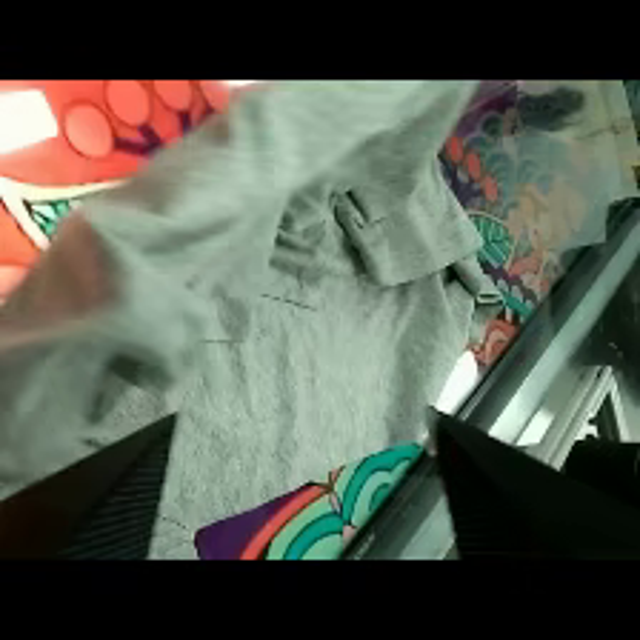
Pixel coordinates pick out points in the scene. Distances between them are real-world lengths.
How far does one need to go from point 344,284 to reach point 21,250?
249mm

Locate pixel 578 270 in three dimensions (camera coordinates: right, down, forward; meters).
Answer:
(0.354, -0.078, 0.868)

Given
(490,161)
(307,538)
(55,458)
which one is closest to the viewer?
(55,458)

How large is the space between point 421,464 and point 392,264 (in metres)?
0.17

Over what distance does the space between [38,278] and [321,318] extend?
218 millimetres

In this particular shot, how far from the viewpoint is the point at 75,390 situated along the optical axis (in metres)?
0.34

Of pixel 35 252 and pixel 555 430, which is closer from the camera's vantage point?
pixel 35 252

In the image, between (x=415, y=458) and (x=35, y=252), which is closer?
(x=35, y=252)

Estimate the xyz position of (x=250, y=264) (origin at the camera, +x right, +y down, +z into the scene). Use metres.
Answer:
(-0.032, -0.044, 0.448)

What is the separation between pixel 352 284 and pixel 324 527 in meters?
0.18

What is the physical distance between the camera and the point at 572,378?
0.82m

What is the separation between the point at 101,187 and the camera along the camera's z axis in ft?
1.23

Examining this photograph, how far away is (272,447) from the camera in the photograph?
451 mm

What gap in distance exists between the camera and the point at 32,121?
349 millimetres

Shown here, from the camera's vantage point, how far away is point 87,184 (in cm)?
36.7

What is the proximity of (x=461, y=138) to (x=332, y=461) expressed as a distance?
35.7 centimetres

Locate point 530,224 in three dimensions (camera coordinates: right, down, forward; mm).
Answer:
(258, -120, 765)

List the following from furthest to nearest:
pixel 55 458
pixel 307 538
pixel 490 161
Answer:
1. pixel 490 161
2. pixel 307 538
3. pixel 55 458

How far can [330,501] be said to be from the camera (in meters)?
0.49

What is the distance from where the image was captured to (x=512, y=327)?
0.72 meters

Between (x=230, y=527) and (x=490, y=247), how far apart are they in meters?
0.42

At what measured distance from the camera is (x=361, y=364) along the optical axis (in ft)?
1.73

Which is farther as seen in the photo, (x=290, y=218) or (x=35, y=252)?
(x=290, y=218)
